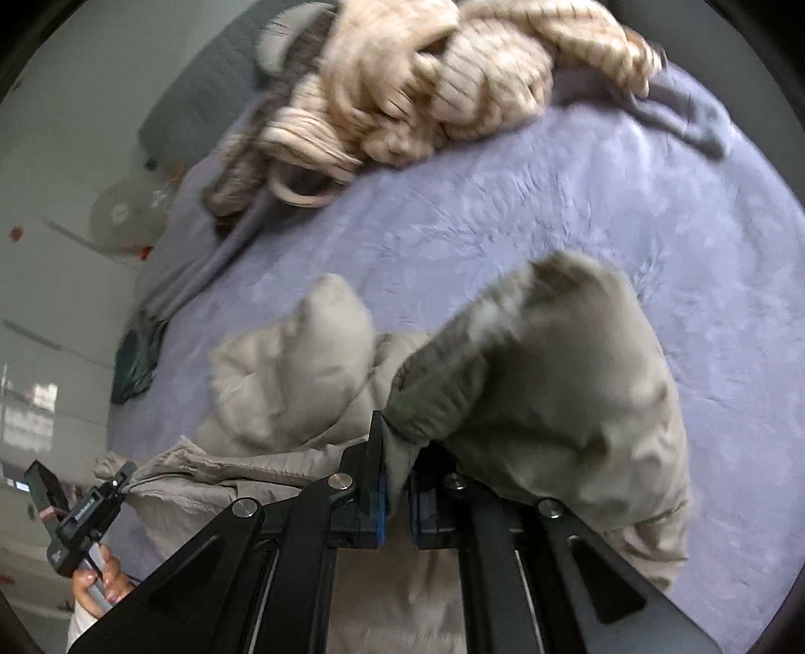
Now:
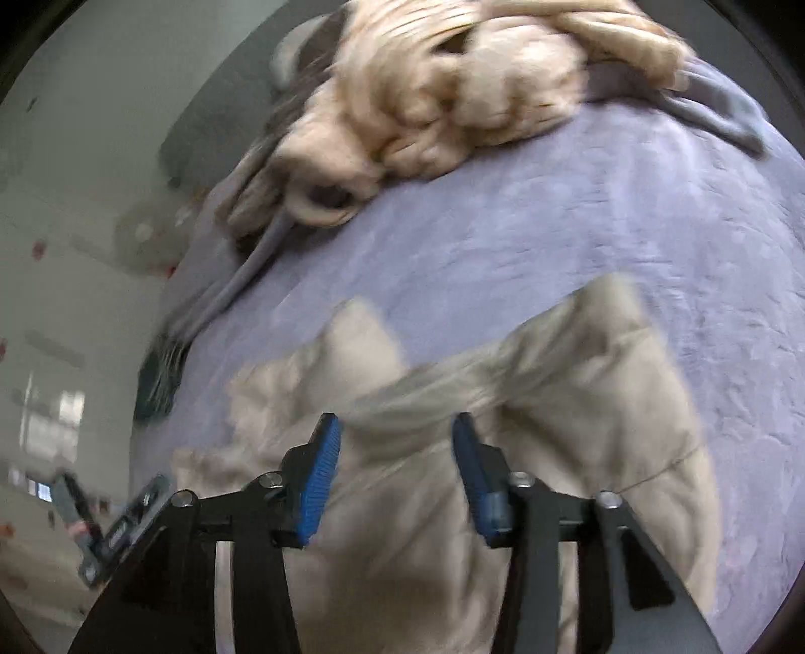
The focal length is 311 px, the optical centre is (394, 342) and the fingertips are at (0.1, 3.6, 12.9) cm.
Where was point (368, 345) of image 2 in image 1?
[344, 312]
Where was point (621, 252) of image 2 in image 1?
[571, 236]
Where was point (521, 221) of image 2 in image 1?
[485, 206]
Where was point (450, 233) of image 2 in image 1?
[420, 216]
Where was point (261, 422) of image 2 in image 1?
[245, 389]
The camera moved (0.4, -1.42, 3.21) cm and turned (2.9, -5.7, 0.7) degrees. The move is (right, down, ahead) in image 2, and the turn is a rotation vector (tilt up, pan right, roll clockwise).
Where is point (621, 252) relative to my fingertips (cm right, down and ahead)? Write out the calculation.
Match in image 1: (571, 236)
Lens distortion: too large to triangulate
Estimated depth ≈ 16.6 cm
Right of the camera ≈ 15.7 cm
Down from the camera ≈ -6.3 cm
Offset = (right, down, depth) - fingertips = (15.7, -6.3, 16.6) - (0.1, 3.6, 12.9) = (15.6, -9.9, 3.7) cm
Between the fingers? no
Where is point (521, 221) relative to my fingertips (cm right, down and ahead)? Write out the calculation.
Match in image 1: (485, 206)
Lens distortion: too large to triangulate
Estimated depth ≈ 22.7 cm
Right of the camera ≈ 10.4 cm
Down from the camera ≈ -10.0 cm
Offset = (right, down, depth) - fingertips = (10.4, -10.0, 22.7) - (0.1, 3.6, 12.9) = (10.3, -13.6, 9.8) cm
Between the fingers? no
